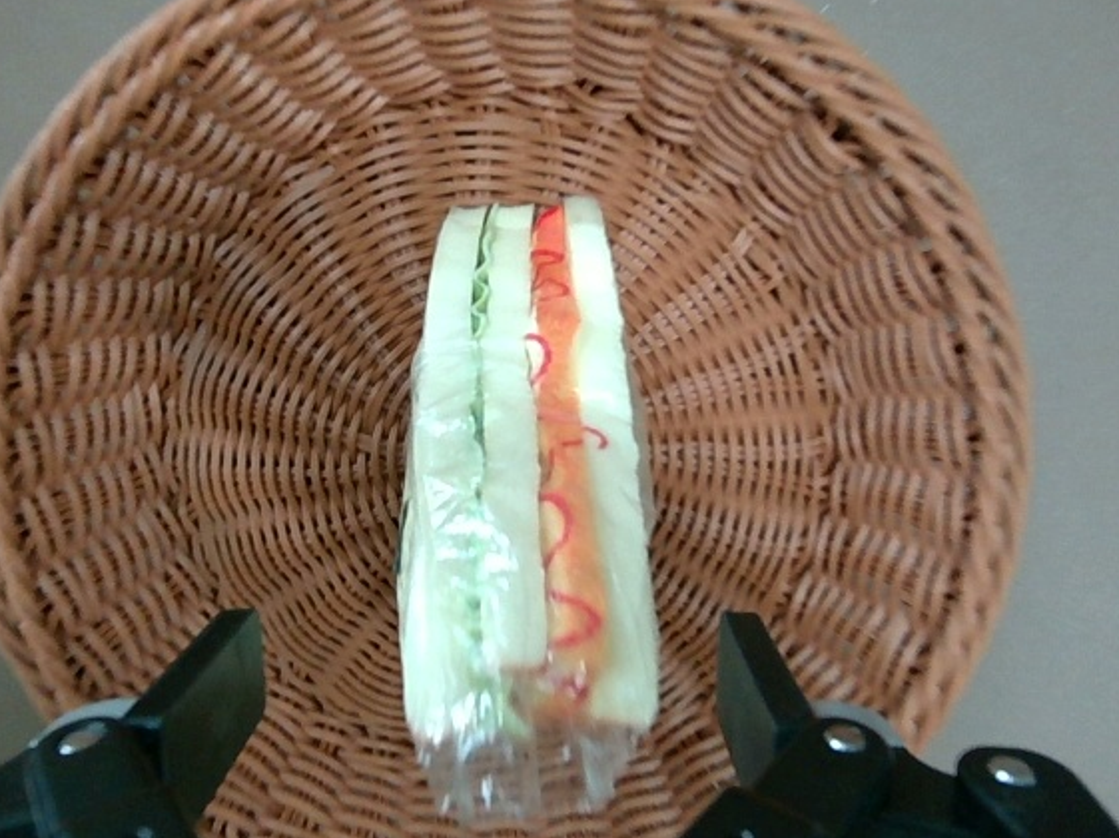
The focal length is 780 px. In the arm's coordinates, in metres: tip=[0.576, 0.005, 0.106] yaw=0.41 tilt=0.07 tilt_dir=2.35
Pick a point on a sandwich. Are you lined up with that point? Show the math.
Sandwich: at (527, 525)
Going straight down, the gripper lands at: (496, 623)
Offset right in the picture: about 0.007 m
Offset up in the picture: about 0.023 m
Picture right, in the arm's axes = (cos(yaw), sin(yaw)) = (cos(0.41), sin(0.41)) = (0.917, 0.399)
Picture up, in the arm's axes = (-sin(yaw), cos(yaw)) = (-0.399, 0.917)
Move = offset right * picture right + offset up * picture up = 0.007 * (0.917, 0.399) + 0.023 * (-0.399, 0.917) = (-0.003, 0.024) m
Goal = tip + move = (0.576, 0.005) + (-0.003, 0.024) = (0.573, 0.029) m
Distance to move = sqrt((-0.003)^2 + 0.024^2) = 0.024 m
Lined up (within 0.02 m)? 0.024 >= 0.02, so no
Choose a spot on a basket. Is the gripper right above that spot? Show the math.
Basket: at (150, 386)
Going straight down, the gripper lands at: (496, 623)
Offset right in the picture: about -0.120 m
Offset up in the picture: about 0.041 m
Picture right, in the arm's axes = (cos(yaw), sin(yaw)) = (cos(0.41), sin(0.41)) = (0.917, 0.399)
Picture up, in the arm's axes = (-sin(yaw), cos(yaw)) = (-0.399, 0.917)
Move = offset right * picture right + offset up * picture up = -0.120 * (0.917, 0.399) + 0.041 * (-0.399, 0.917) = (-0.126, -0.010) m
Goal = tip + move = (0.576, 0.005) + (-0.126, -0.010) = (0.450, -0.005) m
Distance to move = sqrt((-0.126)^2 + (-0.010)^2) = 0.126 m
Lined up (within 0.02 m)? 0.126 >= 0.02, so no
